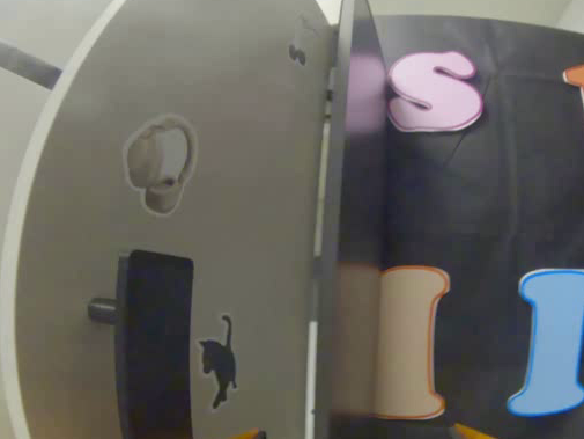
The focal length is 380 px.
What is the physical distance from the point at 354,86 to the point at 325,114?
0.211 ft

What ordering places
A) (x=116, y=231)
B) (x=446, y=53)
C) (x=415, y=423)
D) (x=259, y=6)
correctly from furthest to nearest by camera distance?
1. (x=446, y=53)
2. (x=415, y=423)
3. (x=259, y=6)
4. (x=116, y=231)

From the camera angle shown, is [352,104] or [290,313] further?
[352,104]

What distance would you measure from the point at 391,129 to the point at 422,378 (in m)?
0.525

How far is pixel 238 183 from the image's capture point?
0.737 feet

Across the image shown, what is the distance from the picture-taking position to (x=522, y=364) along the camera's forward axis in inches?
19.68

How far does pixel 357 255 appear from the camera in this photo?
40.3cm

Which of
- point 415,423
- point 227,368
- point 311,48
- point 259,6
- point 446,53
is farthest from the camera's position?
point 446,53

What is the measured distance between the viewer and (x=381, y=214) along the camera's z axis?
57.6 centimetres

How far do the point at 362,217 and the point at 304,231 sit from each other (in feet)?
0.455

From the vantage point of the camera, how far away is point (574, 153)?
21.30 inches

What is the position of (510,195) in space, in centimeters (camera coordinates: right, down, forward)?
(37.9, -6.2, 57.2)

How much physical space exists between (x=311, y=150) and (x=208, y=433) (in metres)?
0.264

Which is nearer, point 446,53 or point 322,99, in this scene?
point 322,99

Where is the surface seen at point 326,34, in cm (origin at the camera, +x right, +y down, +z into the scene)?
(2.9, -24.0, 37.1)

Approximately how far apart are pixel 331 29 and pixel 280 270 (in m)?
0.321

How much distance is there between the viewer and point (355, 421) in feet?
1.280

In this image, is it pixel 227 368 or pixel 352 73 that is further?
pixel 352 73

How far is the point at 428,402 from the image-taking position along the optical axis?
0.541 m

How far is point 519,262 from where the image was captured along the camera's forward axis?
1.777 feet

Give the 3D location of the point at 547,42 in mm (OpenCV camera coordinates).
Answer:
(541, -500, 609)

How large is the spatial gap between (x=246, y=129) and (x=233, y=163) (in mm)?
33

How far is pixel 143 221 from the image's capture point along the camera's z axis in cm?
15.5
